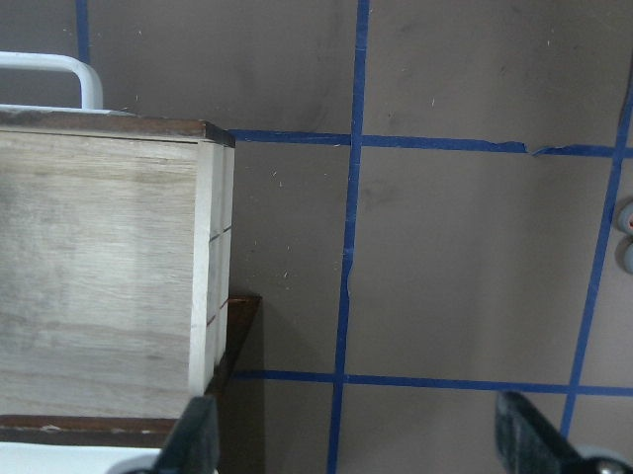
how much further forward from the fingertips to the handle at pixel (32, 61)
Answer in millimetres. 117 mm
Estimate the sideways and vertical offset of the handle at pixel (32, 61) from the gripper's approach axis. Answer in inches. 7.0 in to the left, 5.8 in up
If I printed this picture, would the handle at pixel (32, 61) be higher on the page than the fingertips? yes
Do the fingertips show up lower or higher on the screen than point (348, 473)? higher
